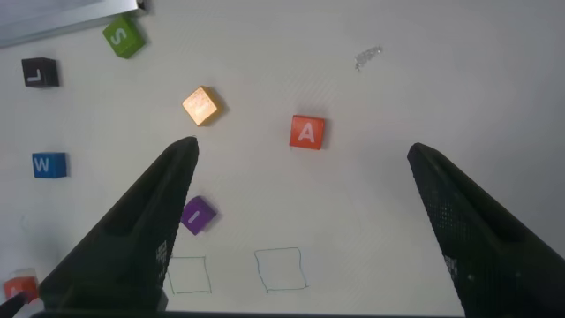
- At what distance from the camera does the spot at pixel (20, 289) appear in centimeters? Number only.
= 35.8
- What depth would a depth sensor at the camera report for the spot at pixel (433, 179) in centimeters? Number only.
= 10.4
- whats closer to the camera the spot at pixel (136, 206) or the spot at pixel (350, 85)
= spot at pixel (136, 206)
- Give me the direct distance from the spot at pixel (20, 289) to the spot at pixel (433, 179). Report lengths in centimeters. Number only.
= 48.5
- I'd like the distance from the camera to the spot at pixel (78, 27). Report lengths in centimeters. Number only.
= 30.9
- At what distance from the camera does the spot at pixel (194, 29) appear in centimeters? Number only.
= 29.4
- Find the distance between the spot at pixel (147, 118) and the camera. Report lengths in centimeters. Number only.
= 31.5
